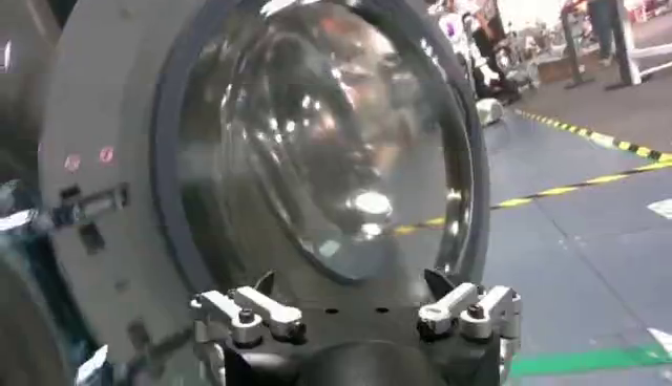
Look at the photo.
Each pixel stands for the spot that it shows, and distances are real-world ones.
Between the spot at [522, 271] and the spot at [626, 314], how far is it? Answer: 31.9 cm
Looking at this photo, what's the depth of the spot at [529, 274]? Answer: 104.2 cm
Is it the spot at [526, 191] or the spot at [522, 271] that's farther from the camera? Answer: The spot at [526, 191]
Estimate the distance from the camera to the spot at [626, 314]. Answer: 75.5 cm
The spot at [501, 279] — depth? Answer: 106.4 cm
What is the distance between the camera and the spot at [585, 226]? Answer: 119.2 cm
